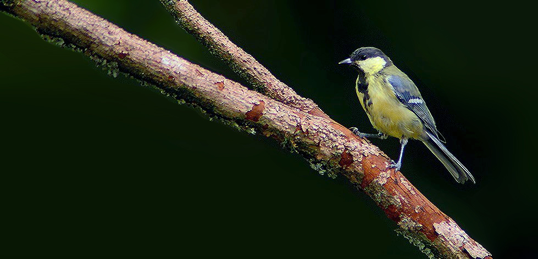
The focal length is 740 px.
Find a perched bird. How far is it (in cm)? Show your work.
Pixel: (398, 108)
Edge pixels: (351, 53), (461, 183)
Size in the image = √((461 - 351)² + (183 - 53)²) = 170 px
Real size ≈ 12.2 cm
Depth = focal length · real size / size in the image = 740 · 12.2 / 170 = 53.1 cm
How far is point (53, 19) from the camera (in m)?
0.415
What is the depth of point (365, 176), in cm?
44.9
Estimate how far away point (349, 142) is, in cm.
44.6
